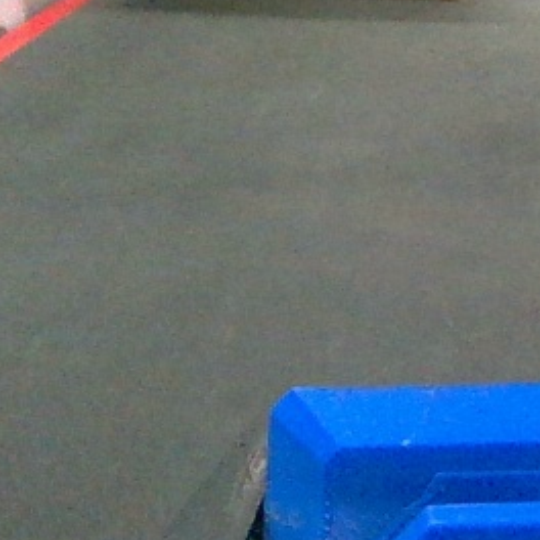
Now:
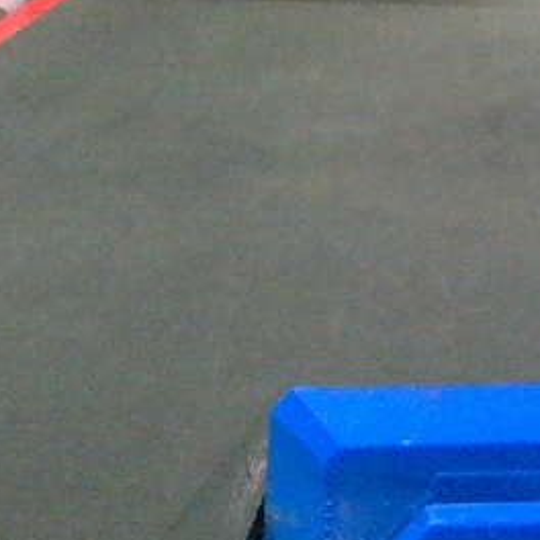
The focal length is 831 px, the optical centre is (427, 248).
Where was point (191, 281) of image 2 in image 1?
[190, 305]
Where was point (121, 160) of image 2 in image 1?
[121, 181]
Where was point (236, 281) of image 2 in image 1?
[235, 305]
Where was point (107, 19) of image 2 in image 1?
[107, 37]
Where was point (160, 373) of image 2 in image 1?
[159, 401]
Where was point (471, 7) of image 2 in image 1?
[472, 24]
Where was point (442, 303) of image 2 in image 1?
[444, 328]
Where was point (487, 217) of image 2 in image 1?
[489, 239]
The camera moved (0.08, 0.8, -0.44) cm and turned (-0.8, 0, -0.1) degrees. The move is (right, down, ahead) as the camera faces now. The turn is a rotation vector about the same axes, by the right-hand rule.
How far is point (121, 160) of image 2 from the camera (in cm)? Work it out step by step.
In image 1: (121, 181)
Lens distortion: small
Without the rotation = (121, 181) rotated by (0.8, 0, 0.1) degrees = (121, 169)
Parallax in y = 169 - 160 = 9 px, too small to triangulate
Depth by eye ≈ 65.2 cm
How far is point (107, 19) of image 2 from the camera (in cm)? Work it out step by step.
In image 1: (107, 37)
Lens distortion: small
Without the rotation = (107, 37) rotated by (0.8, 0, 0.1) degrees = (106, 24)
Parallax in y = 24 - 19 = 5 px, too small to triangulate
Depth by eye ≈ 96.7 cm
